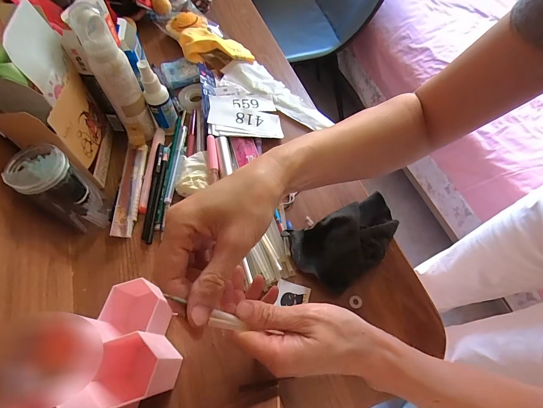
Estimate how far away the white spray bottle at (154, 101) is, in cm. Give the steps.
Edge pixels: (138, 61), (173, 133)
True size ~ 11.5 cm
Size in pixels = sqrt((173 - 138)**2 + (133 - 61)**2) = 80 px
Focal length ~ 290 px
Depth = focal length * true size / size in pixels = 290 * 11.5 / 80 = 41.7 cm
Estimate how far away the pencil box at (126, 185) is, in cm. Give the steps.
Edge pixels: (139, 146), (121, 238)
True size ~ 12.9 cm
Size in pixels = sqrt((139 - 121)**2 + (238 - 146)**2) = 94 px
Depth = focal length * true size / size in pixels = 290 * 12.9 / 94 = 39.8 cm
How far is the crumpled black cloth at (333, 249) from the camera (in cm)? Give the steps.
Edge pixels: (295, 266), (398, 222)
True size ~ 14.0 cm
Size in pixels = sqrt((398 - 295)**2 + (266 - 222)**2) = 112 px
Depth = focal length * true size / size in pixels = 290 * 14.0 / 112 = 36.2 cm
